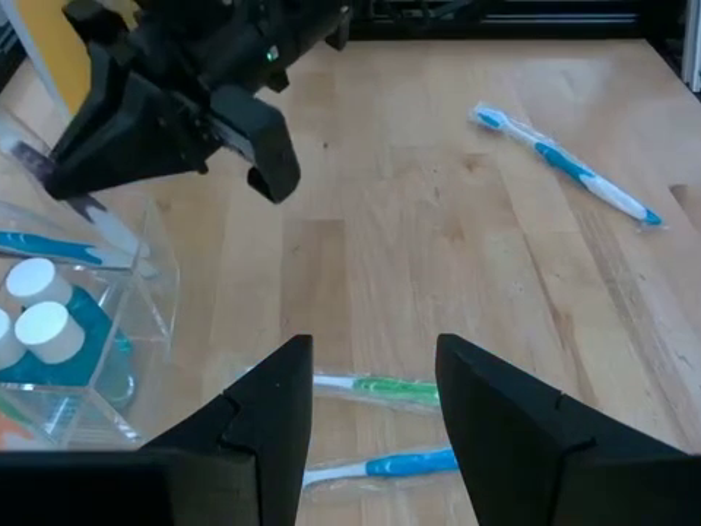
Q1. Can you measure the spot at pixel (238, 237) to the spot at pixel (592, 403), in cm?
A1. Just about 26.3 centimetres.

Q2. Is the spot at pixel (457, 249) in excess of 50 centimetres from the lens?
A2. no

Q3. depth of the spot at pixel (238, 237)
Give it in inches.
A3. It's about 14.1 inches away.

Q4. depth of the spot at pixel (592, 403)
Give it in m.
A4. I'd say 0.289 metres.

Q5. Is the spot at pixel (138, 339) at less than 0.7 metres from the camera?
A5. yes

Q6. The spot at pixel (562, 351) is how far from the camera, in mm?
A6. Close to 310 millimetres.

